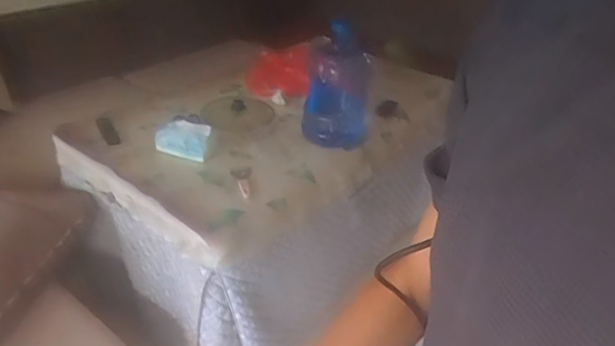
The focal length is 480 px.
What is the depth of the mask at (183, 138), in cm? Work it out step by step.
Endpoints: (155, 133), (207, 145)
True size ≈ 16.3 cm
Size in the image = √((207 − 155)² + (145 − 133)²) = 53 px
Distance from the camera = focal length × true size ÷ size in the image = 480 × 16.3 ÷ 53 = 147.6 cm
